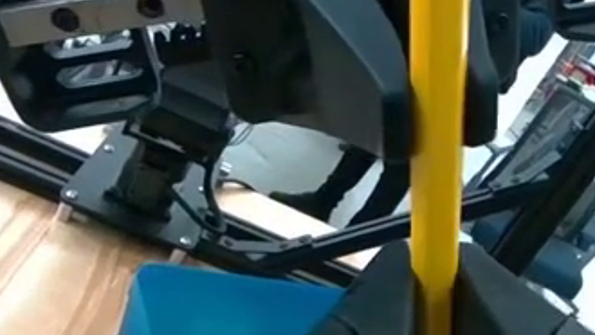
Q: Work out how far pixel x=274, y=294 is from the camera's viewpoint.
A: 50.5 cm.
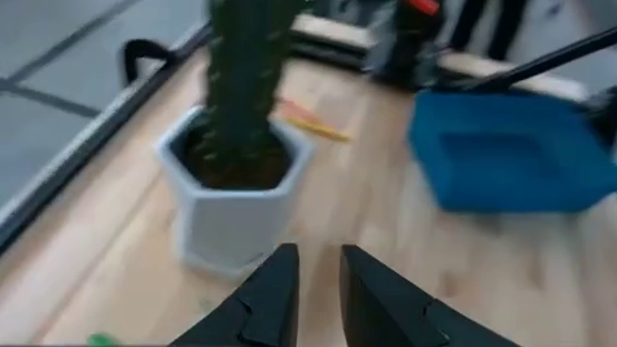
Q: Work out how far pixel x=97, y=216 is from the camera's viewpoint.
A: 48.0 cm.
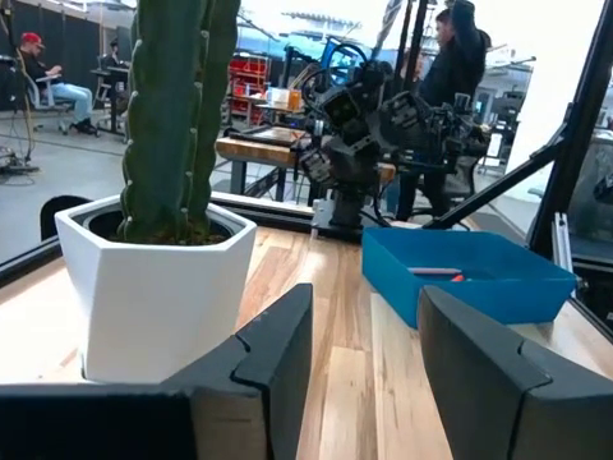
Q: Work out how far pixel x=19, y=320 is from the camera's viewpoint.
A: 41.8 cm.
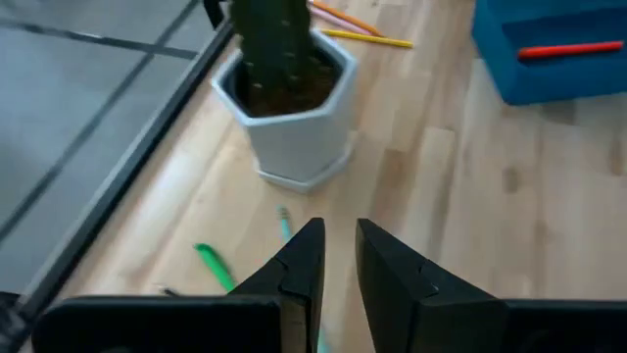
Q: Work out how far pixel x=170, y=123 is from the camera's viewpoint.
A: 48.8 cm.
